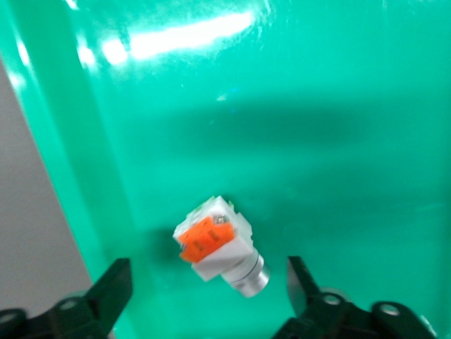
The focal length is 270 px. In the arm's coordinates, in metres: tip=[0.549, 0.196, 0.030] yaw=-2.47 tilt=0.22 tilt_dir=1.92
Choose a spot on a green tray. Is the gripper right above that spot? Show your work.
Green tray: pixel (317, 105)
Going straight down, the gripper lands at: (210, 274)
Error right in the image ≈ 0.063 m
Error up in the image ≈ 0.097 m
Image right, in the arm's axes = (cos(yaw), sin(yaw)) = (cos(-2.47), sin(-2.47)) = (-0.783, -0.622)
Image up, in the arm's axes = (-sin(yaw), cos(yaw)) = (0.622, -0.783)
Move = error right * image right + error up * image up = 0.063 * (-0.783, -0.622) + 0.097 * (0.622, -0.783) = (0.011, -0.115) m
Target = tip + move = (0.549, 0.196) + (0.011, -0.115) = (0.560, 0.081) m
Length of the move = sqrt(0.011^2 + (-0.115)^2) = 0.116 m
Lined up (within 0.02 m)? 0.116 >= 0.02, so no
